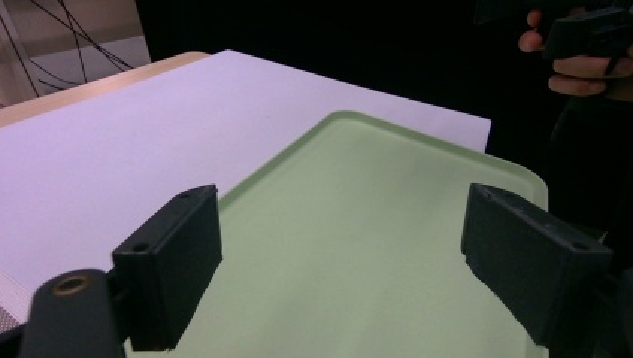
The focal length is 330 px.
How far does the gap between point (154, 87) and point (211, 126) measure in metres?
0.15

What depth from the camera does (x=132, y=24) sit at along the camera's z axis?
174.6 cm

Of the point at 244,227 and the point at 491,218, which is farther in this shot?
the point at 244,227

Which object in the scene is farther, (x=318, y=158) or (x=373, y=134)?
(x=373, y=134)

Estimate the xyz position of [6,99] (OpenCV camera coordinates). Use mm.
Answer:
(-919, -238, 956)

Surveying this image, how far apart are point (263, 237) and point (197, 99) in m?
0.30

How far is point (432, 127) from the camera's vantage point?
490mm

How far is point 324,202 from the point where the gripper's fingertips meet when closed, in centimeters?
21.6

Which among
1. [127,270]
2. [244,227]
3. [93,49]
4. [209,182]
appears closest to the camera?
[127,270]

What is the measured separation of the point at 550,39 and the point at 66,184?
16.37 inches

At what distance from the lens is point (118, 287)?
6.4 cm

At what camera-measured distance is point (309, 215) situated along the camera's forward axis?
1.025 feet

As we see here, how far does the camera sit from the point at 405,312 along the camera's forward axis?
24.0 centimetres

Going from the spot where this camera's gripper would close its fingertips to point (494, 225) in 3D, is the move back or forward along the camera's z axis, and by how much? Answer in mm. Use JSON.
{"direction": "back", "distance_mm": 30}

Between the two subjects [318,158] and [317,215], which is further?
[318,158]

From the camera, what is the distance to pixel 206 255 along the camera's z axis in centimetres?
8.5

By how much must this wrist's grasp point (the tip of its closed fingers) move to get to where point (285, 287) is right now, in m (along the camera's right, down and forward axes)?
(-0.033, 0.075, 0.133)

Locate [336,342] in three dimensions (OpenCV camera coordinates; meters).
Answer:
(0.013, 0.110, 0.217)

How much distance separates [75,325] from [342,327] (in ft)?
0.66

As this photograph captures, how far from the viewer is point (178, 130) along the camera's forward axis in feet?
1.35

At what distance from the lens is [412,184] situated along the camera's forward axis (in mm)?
368

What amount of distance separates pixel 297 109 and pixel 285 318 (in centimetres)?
33.3

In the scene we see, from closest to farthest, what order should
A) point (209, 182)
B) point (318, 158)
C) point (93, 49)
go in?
point (209, 182) < point (318, 158) < point (93, 49)

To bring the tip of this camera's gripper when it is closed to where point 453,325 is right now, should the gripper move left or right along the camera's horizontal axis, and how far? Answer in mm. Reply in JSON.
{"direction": "right", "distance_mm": 90}

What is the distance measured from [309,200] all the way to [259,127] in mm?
158

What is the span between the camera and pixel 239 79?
0.56m

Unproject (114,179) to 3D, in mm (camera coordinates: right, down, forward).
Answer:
(-205, 0, 327)
